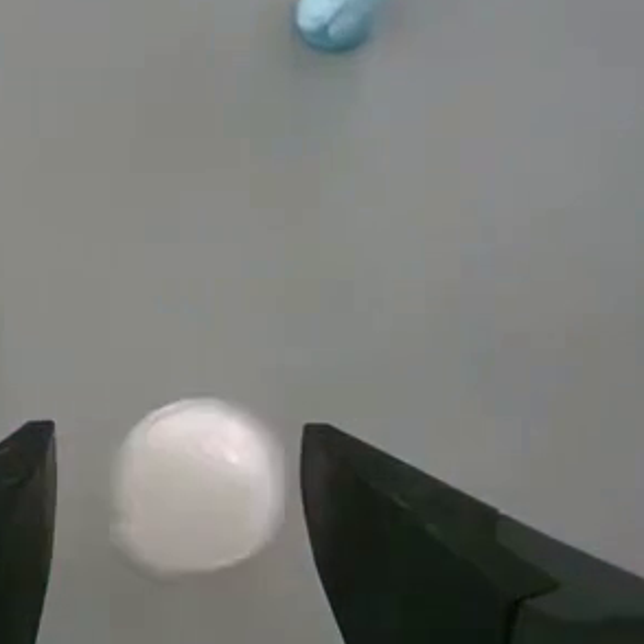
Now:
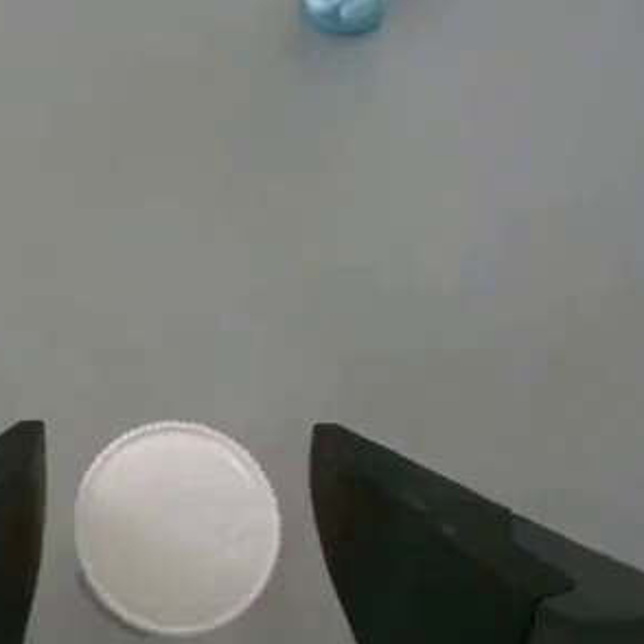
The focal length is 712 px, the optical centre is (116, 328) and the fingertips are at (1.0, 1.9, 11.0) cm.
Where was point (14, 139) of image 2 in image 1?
[31, 149]
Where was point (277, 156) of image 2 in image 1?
[272, 165]
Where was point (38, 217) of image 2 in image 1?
[54, 224]
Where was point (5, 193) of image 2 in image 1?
[24, 201]
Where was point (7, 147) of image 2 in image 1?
[25, 157]
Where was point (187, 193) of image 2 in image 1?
[190, 201]
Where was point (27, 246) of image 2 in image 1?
[45, 251]
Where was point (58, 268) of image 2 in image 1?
[73, 271]
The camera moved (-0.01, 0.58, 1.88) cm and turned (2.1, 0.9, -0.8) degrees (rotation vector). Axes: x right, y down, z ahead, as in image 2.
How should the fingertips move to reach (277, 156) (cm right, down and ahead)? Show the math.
Same point in image 1: (272, 165)
Lens distortion: small
Corrected for the turn = (272, 165) rotated by (-2.1, -0.9, 0.8) degrees = (261, 195)
Parallax in y = 195 - 156 = 39 px
Pixels from centre = 195 - 328 = -133 px
Depth = (focal length * move down - pixels from centre * move ahead) / parallax = (712 * 0.58 - (-133) * 1.88) / 39 = (412.96 - (-250.04)) / 39 = 663 / 39 = 17.0 cm
Right of the camera = (x - centre x) * depth / focal length = (277 - 116) * 17.0 / 712 = 3.8 cm
Down from the camera = (y - centre y) * depth / focal length = (156 - 328) * 17.0 / 712 = -4.1 cm
From the fingertips = (right, down, depth) - fingertips = (3.8, -4.1, 17.0) - (1.0, 1.9, 11.0) = (2.8, -6.0, 6.0) cm
Would the fingertips close on that exact spot? no
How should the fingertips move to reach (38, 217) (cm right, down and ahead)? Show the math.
Same point in image 1: (54, 224)
Lens distortion: small
Corrected for the turn = (54, 224) rotated by (-2.1, -0.9, 0.8) degrees = (44, 249)
Parallax in y = 249 - 217 = 32 px
Pixels from centre = 249 - 328 = -79 px
Depth = (focal length * move down - pixels from centre * move ahead) / parallax = (712 * 0.58 - (-79) * 1.88) / 32 = (412.96 - (-148.52)) / 32 = 561.48 / 32 = 17.5 cm
Right of the camera = (x - centre x) * depth / focal length = (38 - 116) * 17.5 / 712 = -1.9 cm
Down from the camera = (y - centre y) * depth / focal length = (217 - 328) * 17.5 / 712 = -2.7 cm
From the fingertips = (right, down, depth) - fingertips = (-1.9, -2.7, 17.5) - (1.0, 1.9, 11.0) = (-2.9, -4.6, 6.5) cm
Would the fingertips close on that exact spot? no
